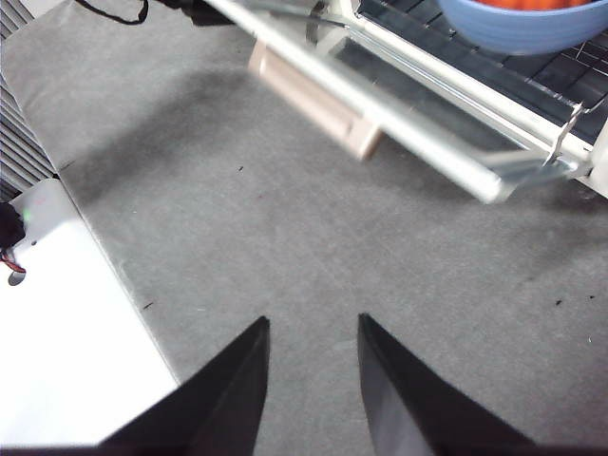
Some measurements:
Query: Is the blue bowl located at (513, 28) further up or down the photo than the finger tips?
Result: up
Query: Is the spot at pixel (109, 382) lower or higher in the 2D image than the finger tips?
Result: lower
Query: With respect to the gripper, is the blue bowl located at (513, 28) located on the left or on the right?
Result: right
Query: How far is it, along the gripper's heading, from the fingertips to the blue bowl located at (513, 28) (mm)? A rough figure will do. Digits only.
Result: 179
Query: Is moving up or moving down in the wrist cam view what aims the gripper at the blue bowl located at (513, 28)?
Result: up
